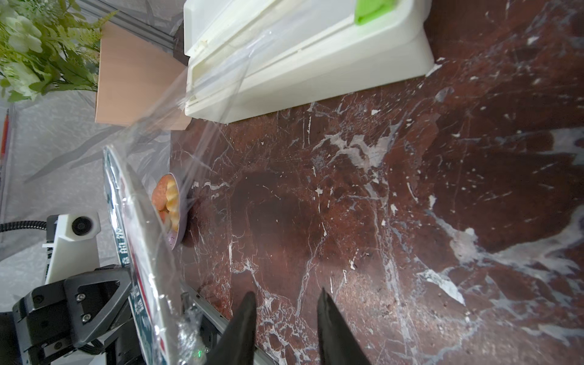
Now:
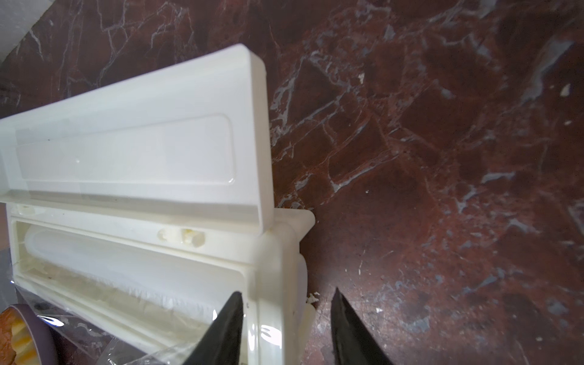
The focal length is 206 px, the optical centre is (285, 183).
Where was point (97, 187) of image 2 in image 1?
out of view
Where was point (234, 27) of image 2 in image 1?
out of view
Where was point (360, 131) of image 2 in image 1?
out of view
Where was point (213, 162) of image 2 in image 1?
out of view
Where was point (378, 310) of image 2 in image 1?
[531, 40]
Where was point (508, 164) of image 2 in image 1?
out of view
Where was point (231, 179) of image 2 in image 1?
out of view
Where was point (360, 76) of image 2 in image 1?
out of view
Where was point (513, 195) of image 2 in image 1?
out of view
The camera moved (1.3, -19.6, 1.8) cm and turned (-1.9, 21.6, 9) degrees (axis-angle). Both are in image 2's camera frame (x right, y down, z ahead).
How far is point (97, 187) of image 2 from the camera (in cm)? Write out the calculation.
Match in image 1: out of view, so can't triangulate
Depth ≈ 13.9 cm
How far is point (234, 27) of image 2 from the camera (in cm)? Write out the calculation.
Match in image 1: out of view, so can't triangulate
Depth ≈ 18.3 cm
